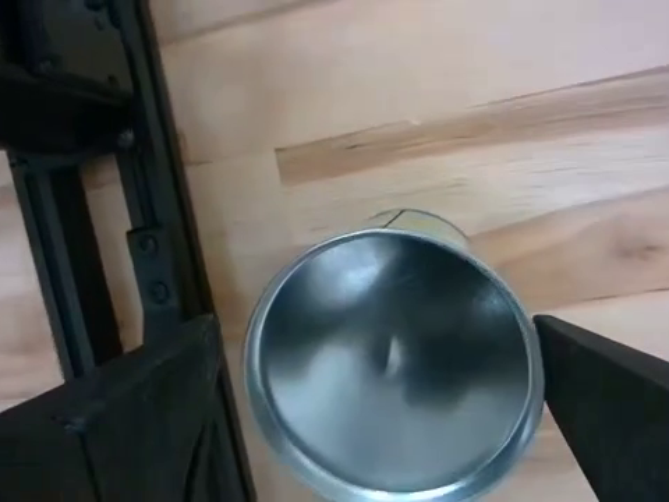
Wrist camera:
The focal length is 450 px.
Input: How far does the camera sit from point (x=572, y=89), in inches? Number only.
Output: 7
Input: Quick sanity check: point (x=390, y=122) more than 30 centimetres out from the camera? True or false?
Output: False
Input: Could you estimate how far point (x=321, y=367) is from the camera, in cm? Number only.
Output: 11
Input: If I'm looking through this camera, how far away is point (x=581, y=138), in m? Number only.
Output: 0.18
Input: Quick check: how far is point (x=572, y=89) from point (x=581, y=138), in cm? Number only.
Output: 2
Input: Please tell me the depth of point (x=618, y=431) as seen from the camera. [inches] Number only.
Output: 3
